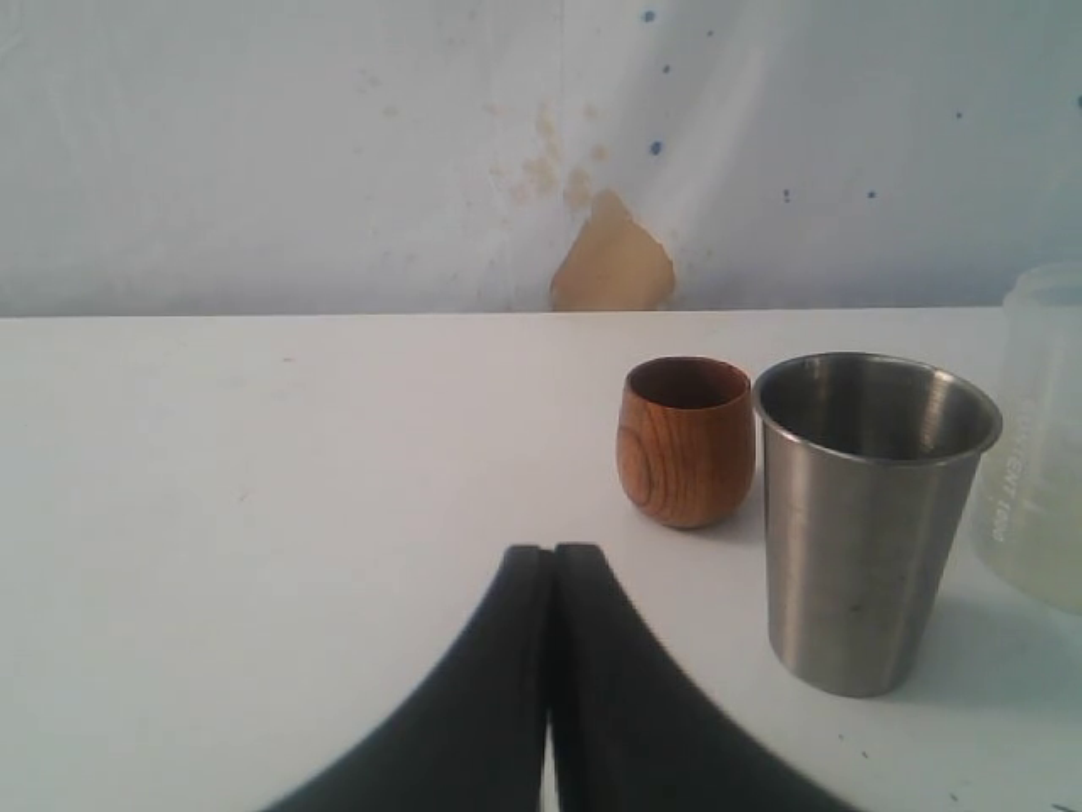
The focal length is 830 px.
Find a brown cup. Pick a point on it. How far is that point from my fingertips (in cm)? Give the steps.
Where the fingertips would meet: at (550, 590), depth ≈ 12.0 cm
Brown cup: at (685, 435), depth ≈ 40.5 cm
Ahead = object depth - fingertip depth = 40.5 - 12.0 = 28.5 cm
Right of the fingertips ≈ 7.0 cm
Down from the fingertips ≈ 0.1 cm
Total distance = √(ahead² + right² + down²) = √(28.5² + 7.0² + 0.1²) = 29.3 cm
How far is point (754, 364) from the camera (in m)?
0.623
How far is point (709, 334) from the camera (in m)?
0.680
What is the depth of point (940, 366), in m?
0.611
